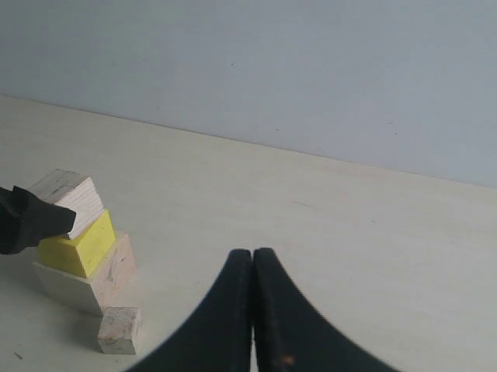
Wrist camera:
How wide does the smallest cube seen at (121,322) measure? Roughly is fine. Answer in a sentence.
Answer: A grasp on the smallest cube seen at (121,322) requires a jaw opening of about 2 inches.
